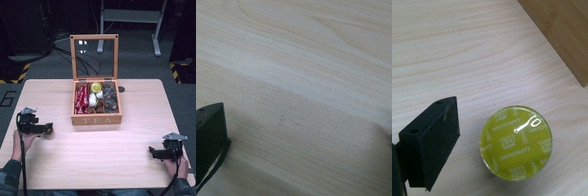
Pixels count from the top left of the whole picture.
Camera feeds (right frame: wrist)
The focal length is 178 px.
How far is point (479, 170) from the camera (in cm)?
14.6
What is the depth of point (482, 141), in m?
0.126
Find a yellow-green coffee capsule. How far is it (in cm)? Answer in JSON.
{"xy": [516, 142], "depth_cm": 11.9}
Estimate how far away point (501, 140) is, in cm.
12.1
